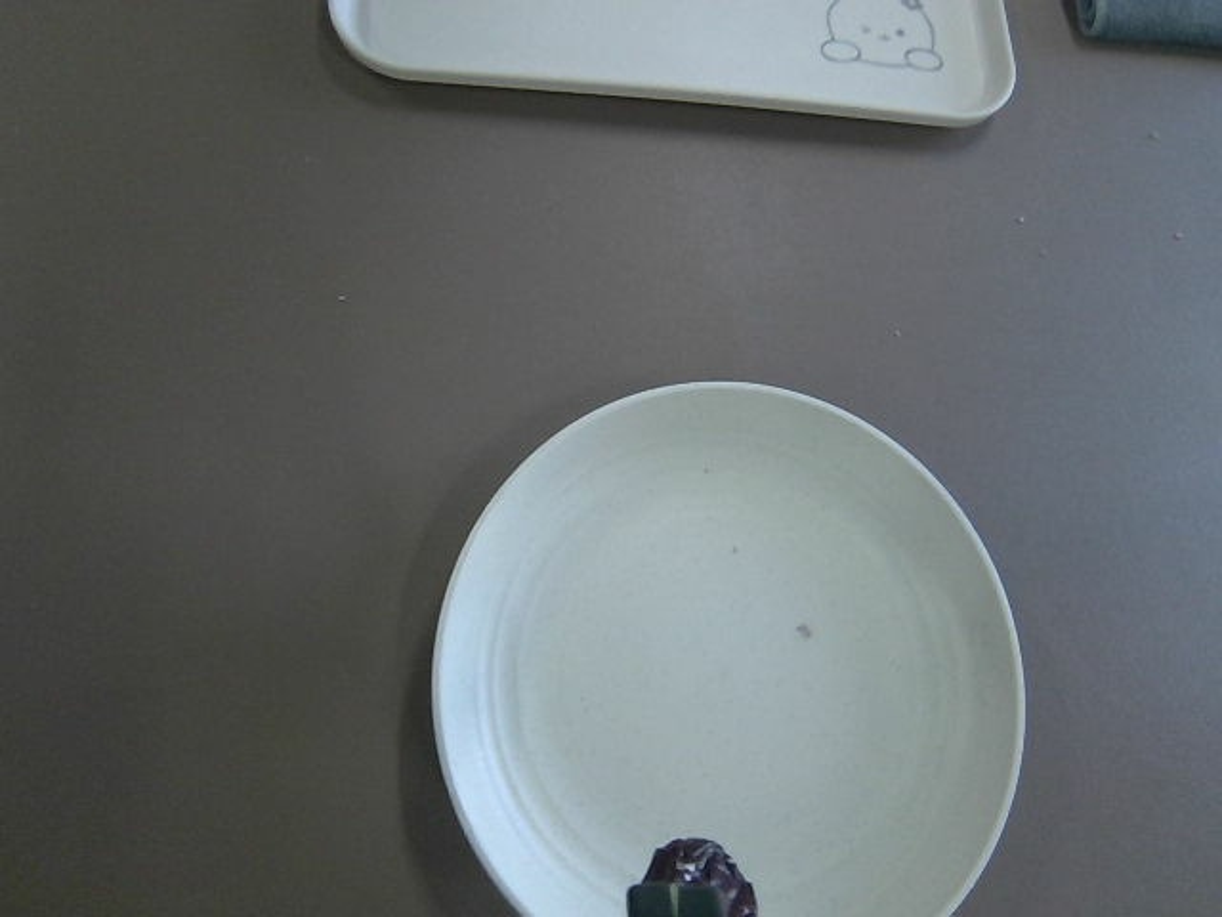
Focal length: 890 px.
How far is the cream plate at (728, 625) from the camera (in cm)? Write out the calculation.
True size ~ 19.9 cm
Opposite edges: (436, 649), (1018, 649)
Apparent size = 1018 - 436 = 582 px
Distance from the camera = focal length * true size / apparent size = 890 * 19.9 / 582 = 30.4 cm
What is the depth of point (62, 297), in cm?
32.2
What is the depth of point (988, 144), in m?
0.408
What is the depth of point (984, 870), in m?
0.311
